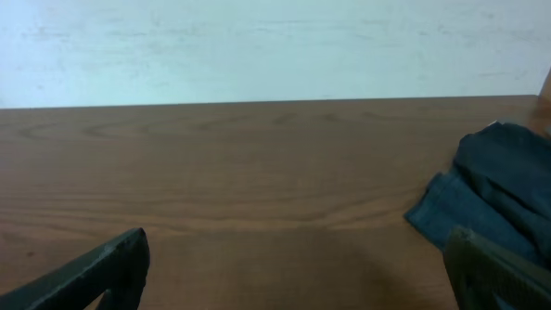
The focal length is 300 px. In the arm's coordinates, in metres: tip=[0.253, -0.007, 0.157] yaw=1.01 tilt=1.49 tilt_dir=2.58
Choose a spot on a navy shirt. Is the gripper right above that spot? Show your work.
Navy shirt: at (510, 194)
Where the gripper would land: below the picture
Error right in the picture ≈ 0.210 m
Error up in the picture ≈ 0.169 m
Picture right, in the arm's axes = (cos(yaw), sin(yaw)) = (cos(1.01), sin(1.01)) = (0.532, 0.847)
Picture up, in the arm's axes = (-sin(yaw), cos(yaw)) = (-0.847, 0.532)
Move = error right × picture right + error up × picture up = 0.210 × (0.532, 0.847) + 0.169 × (-0.847, 0.532) = (-0.031, 0.268) m
Goal = tip + move = (0.253, -0.007) + (-0.031, 0.268) = (0.222, 0.261) m
Distance to move = √((-0.031)² + 0.268²) = 0.270 m
Lined up (within 0.02 m)? 0.270 ≥ 0.02, so no
